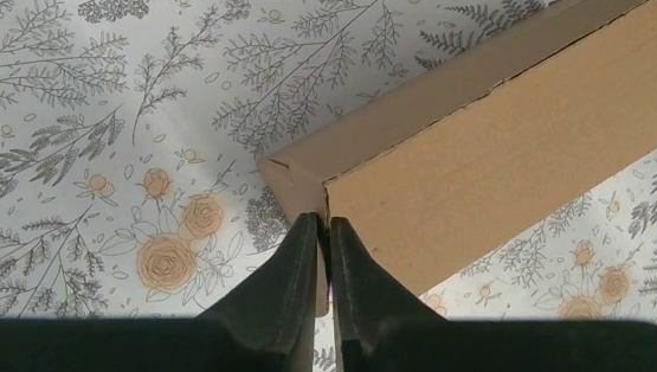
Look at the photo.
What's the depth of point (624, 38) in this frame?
20.5 cm
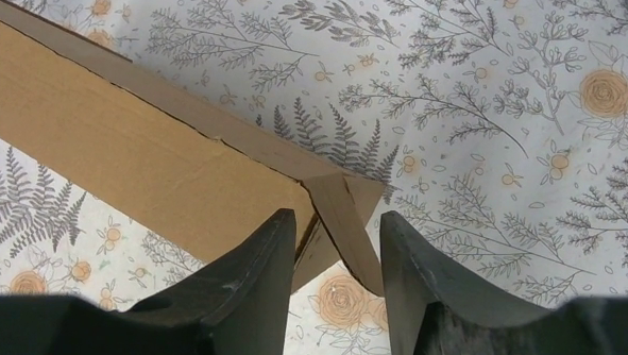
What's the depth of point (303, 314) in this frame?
37.9 cm
